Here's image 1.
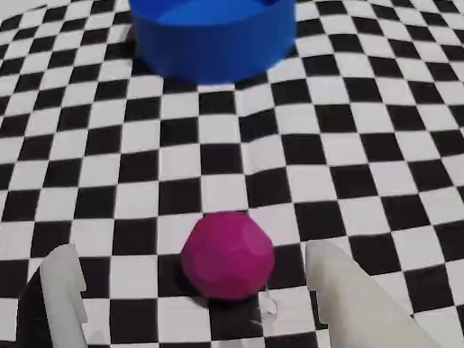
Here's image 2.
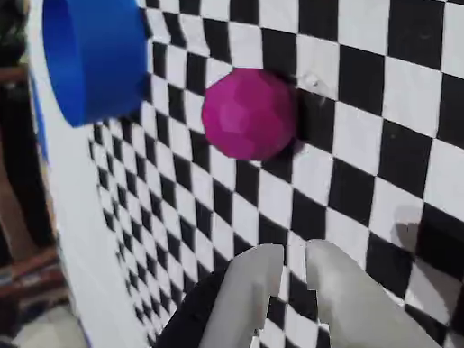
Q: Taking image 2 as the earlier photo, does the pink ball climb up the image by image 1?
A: No
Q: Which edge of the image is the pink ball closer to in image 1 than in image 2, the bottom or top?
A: Bottom
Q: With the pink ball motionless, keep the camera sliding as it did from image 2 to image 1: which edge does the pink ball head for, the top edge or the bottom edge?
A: The bottom edge
